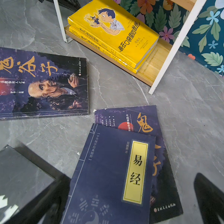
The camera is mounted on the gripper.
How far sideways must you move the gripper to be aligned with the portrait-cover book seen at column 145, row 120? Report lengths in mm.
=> 37 millimetres right
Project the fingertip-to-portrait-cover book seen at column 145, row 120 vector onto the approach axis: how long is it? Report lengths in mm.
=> about 189 millimetres
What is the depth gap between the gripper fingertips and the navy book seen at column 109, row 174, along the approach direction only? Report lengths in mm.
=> about 81 millimetres
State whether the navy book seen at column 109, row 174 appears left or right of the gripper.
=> left
